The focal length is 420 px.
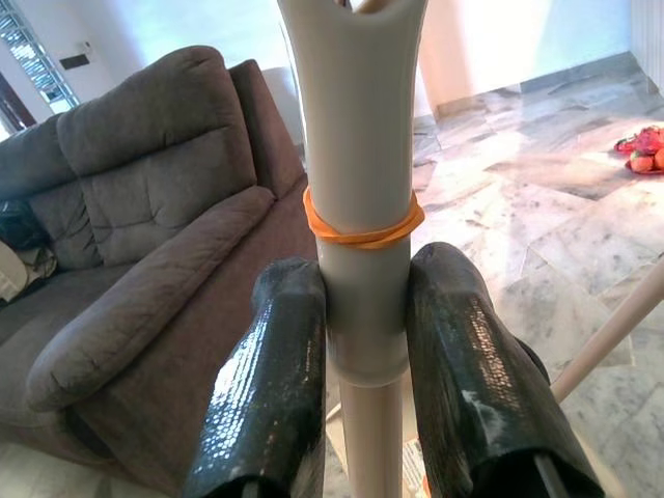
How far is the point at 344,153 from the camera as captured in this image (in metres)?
0.072

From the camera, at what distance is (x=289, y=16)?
2.58 inches

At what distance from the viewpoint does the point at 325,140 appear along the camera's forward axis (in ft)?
0.239

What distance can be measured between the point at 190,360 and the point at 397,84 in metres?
0.886

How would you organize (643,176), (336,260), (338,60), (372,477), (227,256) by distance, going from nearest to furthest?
(338,60) → (336,260) → (372,477) → (227,256) → (643,176)

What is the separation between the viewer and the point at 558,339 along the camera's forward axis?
3.277 ft

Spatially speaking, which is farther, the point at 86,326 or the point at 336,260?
the point at 86,326

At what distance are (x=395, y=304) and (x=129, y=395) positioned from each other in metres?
0.835

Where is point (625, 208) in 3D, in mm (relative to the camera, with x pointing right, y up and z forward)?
(926, 124, 1313)

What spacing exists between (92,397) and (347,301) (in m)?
0.865

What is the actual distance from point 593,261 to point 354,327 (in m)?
1.299

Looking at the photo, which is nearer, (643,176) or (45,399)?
(45,399)

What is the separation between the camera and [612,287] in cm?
106.7

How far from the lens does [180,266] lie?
34.74 inches

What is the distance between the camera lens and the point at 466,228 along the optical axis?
5.099 ft

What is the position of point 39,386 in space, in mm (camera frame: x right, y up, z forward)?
(-531, -253, 762)

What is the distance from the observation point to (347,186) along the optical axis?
76 millimetres
